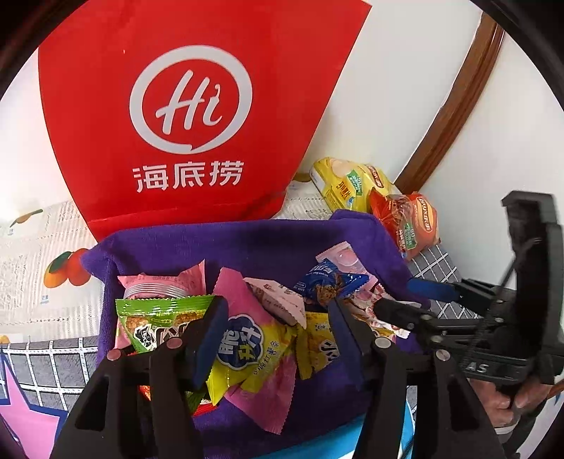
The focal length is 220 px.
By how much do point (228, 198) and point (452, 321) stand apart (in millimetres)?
216

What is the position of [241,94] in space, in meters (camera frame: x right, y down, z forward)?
(-0.025, -0.103, 0.121)

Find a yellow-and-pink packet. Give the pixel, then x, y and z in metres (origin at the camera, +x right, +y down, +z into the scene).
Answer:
(247, 343), at (-0.019, 0.061, 0.124)

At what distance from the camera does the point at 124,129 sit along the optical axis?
0.342 ft

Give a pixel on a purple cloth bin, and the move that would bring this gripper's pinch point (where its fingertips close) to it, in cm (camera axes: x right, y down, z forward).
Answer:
[219, 244], offset (-6.0, -3.6, 8.4)

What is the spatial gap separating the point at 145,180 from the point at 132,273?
8.7cm

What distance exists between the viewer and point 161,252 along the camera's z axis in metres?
0.19

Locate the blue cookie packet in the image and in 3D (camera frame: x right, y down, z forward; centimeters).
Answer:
[328, 282], at (5.0, 3.8, 20.8)

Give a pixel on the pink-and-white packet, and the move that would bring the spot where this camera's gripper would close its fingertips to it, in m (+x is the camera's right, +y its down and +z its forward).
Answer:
(279, 297), offset (0.001, 0.004, 0.026)

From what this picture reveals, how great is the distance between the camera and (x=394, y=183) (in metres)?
0.58

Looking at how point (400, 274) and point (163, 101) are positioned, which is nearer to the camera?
point (163, 101)

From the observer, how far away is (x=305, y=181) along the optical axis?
0.37m

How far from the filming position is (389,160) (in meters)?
0.47

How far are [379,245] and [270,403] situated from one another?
0.23m

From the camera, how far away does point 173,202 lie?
184mm

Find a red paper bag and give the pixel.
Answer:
(190, 117)

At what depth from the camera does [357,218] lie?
28.3 cm

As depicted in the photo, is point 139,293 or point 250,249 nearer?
point 139,293

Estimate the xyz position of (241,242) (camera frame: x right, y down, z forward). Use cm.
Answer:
(-3.8, -0.3, 22.4)

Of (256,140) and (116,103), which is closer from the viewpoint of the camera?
(116,103)

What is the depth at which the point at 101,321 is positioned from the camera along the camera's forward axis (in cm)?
12.4

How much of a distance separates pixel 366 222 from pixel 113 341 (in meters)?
0.31
